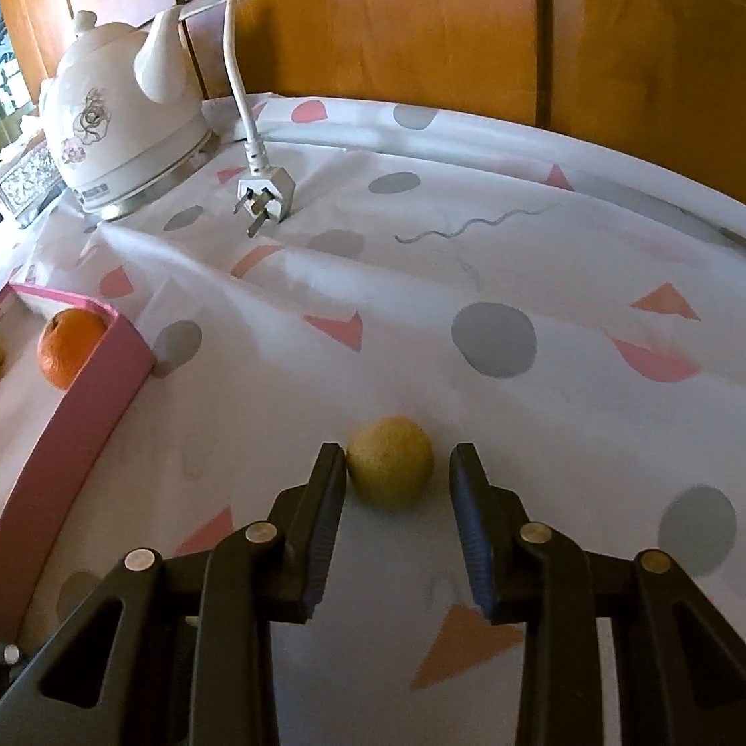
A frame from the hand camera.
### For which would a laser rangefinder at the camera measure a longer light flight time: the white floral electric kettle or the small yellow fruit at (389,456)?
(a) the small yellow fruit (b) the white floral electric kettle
b

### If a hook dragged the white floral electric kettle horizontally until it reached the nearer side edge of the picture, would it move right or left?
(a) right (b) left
b

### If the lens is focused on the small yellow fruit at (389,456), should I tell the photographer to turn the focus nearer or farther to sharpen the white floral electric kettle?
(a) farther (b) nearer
a

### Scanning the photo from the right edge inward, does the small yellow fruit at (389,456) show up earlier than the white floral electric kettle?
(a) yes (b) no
a

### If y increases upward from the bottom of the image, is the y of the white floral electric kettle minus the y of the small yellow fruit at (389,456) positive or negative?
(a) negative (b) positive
b

